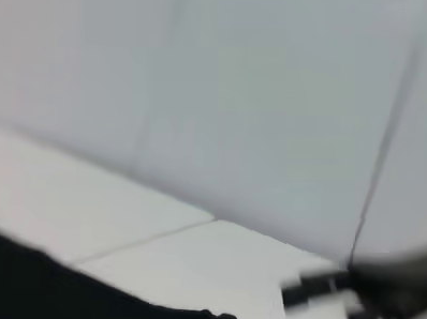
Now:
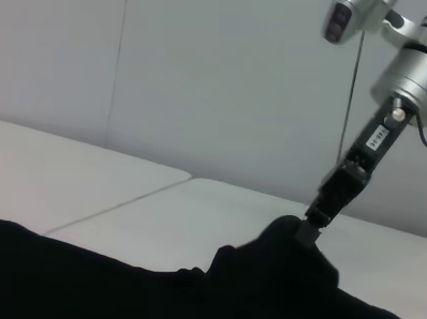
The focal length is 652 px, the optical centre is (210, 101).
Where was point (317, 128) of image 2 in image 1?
[344, 185]
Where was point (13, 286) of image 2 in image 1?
[39, 317]
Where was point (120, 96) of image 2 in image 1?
[152, 131]
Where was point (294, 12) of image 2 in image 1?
[332, 67]
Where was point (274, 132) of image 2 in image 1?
[300, 183]
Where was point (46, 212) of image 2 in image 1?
[72, 242]
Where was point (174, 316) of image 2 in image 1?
out of view
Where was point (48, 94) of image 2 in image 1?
[81, 121]
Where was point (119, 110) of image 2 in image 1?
[149, 145]
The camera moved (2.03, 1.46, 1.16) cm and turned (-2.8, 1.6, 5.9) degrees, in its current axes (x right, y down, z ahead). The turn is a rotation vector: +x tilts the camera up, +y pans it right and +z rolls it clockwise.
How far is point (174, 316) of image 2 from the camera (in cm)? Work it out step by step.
Same point in image 1: out of view, so can't triangulate
Depth ≈ 49.4 cm
